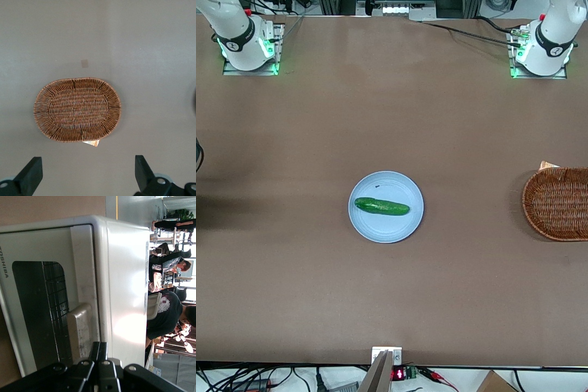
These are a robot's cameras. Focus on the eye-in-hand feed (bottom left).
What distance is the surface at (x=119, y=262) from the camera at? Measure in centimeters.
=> 18.0 cm
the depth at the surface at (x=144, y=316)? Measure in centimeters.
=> 32.9 cm
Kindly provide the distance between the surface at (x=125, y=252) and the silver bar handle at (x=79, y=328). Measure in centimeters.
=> 10.8 cm
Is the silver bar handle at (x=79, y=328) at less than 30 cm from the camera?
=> yes
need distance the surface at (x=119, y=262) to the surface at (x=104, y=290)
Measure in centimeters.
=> 4.4 cm
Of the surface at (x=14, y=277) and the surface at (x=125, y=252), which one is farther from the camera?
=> the surface at (x=14, y=277)
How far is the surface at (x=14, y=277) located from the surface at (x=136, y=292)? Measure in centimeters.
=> 17.8 cm
